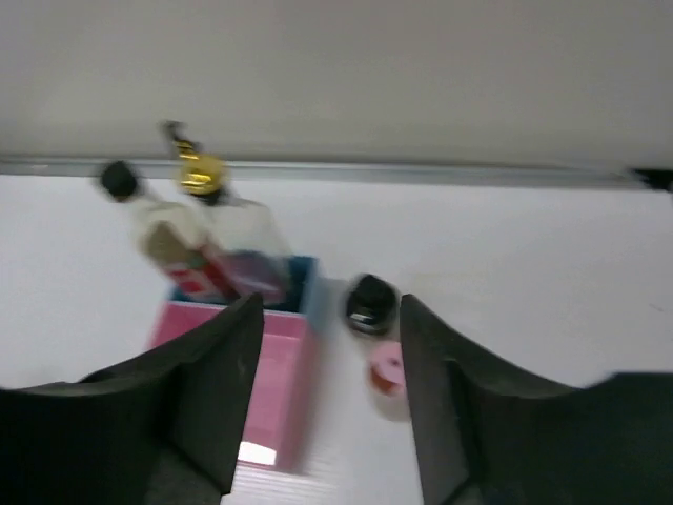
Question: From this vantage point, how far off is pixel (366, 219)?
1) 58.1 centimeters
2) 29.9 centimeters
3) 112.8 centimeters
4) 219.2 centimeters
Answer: 1) 58.1 centimeters

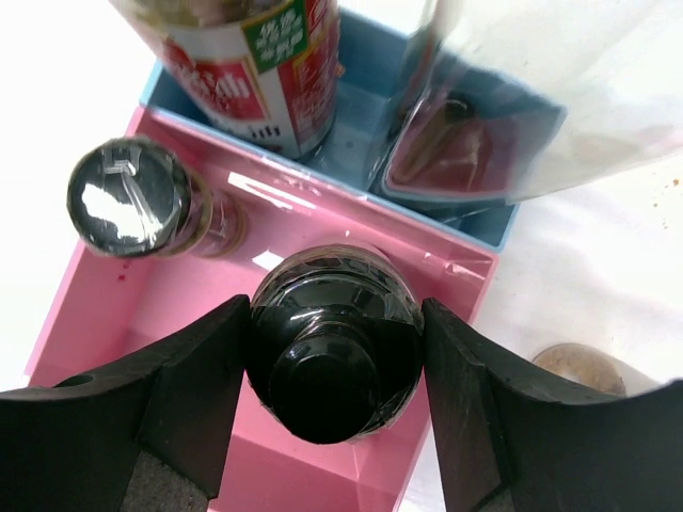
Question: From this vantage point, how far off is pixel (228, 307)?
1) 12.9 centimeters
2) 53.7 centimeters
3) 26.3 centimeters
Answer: 1) 12.9 centimeters

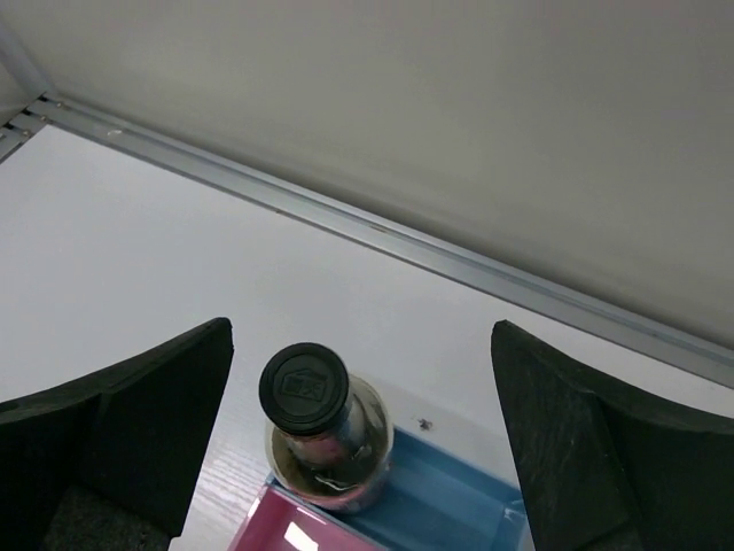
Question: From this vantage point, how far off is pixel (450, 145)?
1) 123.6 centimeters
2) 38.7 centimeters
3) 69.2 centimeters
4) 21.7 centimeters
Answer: 2) 38.7 centimeters

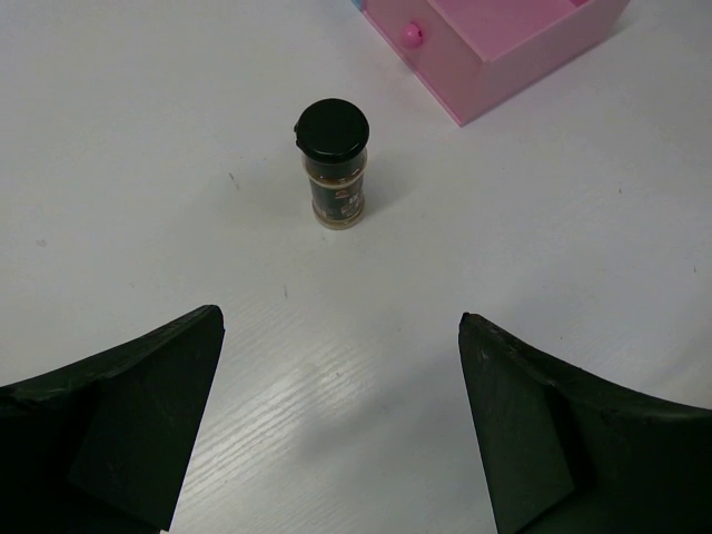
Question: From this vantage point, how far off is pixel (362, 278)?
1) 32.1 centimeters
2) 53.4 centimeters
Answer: 1) 32.1 centimeters

